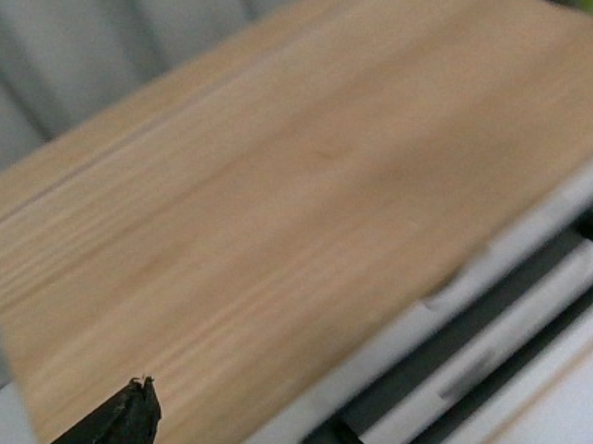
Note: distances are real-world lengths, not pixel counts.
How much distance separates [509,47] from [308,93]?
11.3 centimetres

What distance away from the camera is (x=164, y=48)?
1.465 feet

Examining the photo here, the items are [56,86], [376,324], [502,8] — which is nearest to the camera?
[376,324]

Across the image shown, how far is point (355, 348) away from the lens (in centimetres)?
21.9

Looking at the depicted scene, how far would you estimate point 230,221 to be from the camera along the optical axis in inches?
11.14

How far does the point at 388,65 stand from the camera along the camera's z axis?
34.6 centimetres

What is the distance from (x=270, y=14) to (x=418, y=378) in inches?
11.44

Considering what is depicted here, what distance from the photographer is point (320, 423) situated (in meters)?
0.23

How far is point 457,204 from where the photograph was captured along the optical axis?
10.00 inches

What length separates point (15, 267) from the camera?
303mm

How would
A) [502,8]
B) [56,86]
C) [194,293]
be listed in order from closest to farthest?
[194,293] < [502,8] < [56,86]

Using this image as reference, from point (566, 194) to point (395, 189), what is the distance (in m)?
0.08

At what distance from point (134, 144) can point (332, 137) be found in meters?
0.12

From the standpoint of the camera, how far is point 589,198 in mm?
275

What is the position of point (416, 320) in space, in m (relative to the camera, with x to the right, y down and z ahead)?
(0.048, 0.040, 0.237)

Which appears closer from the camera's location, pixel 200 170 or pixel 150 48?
pixel 200 170

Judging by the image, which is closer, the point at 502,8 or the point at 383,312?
the point at 383,312

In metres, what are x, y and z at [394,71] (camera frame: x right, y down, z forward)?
(0.055, -0.084, 0.339)

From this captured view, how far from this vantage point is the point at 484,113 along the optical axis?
0.958ft

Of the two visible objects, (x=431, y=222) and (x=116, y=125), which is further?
(x=116, y=125)

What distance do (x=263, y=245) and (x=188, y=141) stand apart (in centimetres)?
10.4

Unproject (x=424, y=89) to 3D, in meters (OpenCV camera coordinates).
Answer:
(0.068, -0.070, 0.320)

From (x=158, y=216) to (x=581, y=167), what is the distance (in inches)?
7.82
